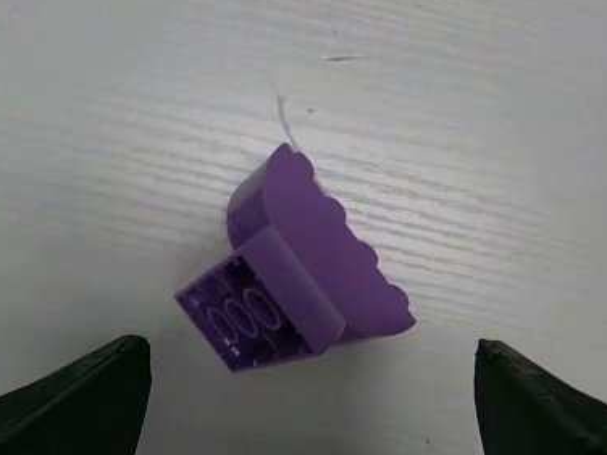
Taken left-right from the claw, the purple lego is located three millimetres left.
